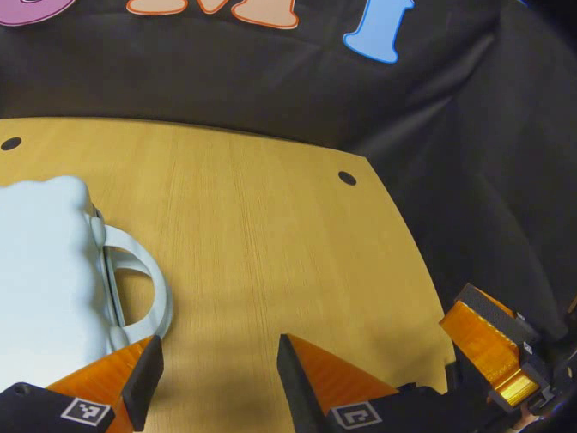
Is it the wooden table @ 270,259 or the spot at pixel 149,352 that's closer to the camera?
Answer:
The spot at pixel 149,352, I think.
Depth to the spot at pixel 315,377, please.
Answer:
The spot at pixel 315,377 sits about 9.4 cm away.
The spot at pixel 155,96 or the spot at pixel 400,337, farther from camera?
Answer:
The spot at pixel 155,96 is the farther one.
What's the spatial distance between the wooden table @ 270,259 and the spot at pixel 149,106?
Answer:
roughly 47.7 cm
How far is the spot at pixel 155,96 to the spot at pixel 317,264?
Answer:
roughly 52.9 cm
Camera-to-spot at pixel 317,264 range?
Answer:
46.5 cm, roughly.
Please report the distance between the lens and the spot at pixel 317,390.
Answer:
I'd say 8.4 cm.
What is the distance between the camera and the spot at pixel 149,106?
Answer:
53.2 cm or so.
